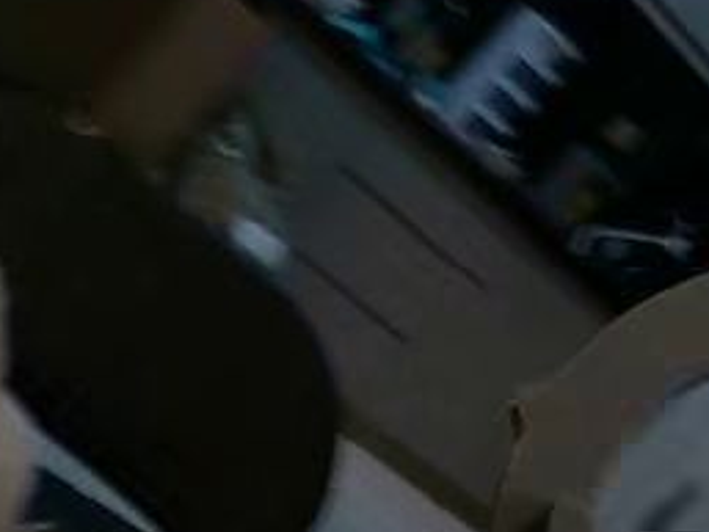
Q1. Looking at this photo, what's the depth of the spot at (677,310)? Roughly is fine. Reply in plain English.
A1. Looks like 11 centimeters.

Q2. Please compare the spot at (106,31) and the point located at (566,511) and say which is nearer to the camera. Reply in plain English.
A2. The point located at (566,511) is closer to the camera.

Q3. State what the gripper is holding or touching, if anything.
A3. The photo is too dark and blurry to tell whether the gripper is holding or touching anything.

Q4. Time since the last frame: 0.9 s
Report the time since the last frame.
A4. 0.9 s

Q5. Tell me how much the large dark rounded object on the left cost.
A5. I can't tell what it cost from a photo.

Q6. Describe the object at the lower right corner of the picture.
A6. It is a tan, cardboard-like object with an uneven edge and something greyish inside it.

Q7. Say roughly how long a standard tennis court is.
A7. A standard tennis court is about 23.8 metres long.

Q8. How far is the point located at (566,511) to the spot at (95,86)? Roughly is fine. Reply in plain English.
A8. About 84 centimeters, straight-line.

